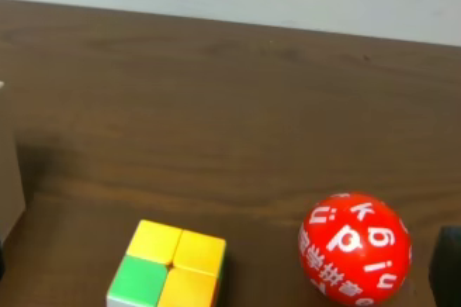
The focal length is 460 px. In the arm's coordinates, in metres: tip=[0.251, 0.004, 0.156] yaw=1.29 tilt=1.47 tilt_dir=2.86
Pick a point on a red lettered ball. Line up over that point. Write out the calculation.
Red lettered ball: at (356, 252)
Spot straight below the gripper: below the image
Offset right in the image ≈ 0.081 m
Offset up in the image ≈ 0.100 m
Image right, in the arm's axes = (cos(yaw), sin(yaw)) = (cos(1.29), sin(1.29)) = (0.277, 0.961)
Image up, in the arm's axes = (-sin(yaw), cos(yaw)) = (-0.961, 0.277)
Move = offset right · image right + offset up · image up = 0.081 · (0.277, 0.961) + 0.100 · (-0.961, 0.277) = (-0.074, 0.106) m
Target = tip + move = (0.251, 0.004) + (-0.074, 0.106) = (0.177, 0.110) m
Distance to move = √((-0.074)² + 0.106²) = 0.129 m
Lined up before moving (within 0.02 m)? 0.129 ≥ 0.02, so no
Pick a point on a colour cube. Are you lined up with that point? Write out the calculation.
Colour cube: at (165, 287)
Spot straight below the gripper: below the image
Offset right in the image ≈ -0.017 m
Offset up in the image ≈ 0.074 m
Image right, in the arm's axes = (cos(yaw), sin(yaw)) = (cos(1.29), sin(1.29)) = (0.277, 0.961)
Image up, in the arm's axes = (-sin(yaw), cos(yaw)) = (-0.961, 0.277)
Move = offset right · image right + offset up · image up = -0.017 · (0.277, 0.961) + 0.074 · (-0.961, 0.277) = (-0.076, 0.004) m
Target = tip + move = (0.251, 0.004) + (-0.076, 0.004) = (0.175, 0.008) m
Distance to move = √((-0.076)² + 0.004²) = 0.076 m
Lined up (within 0.02 m)? 0.076 ≥ 0.02, so no
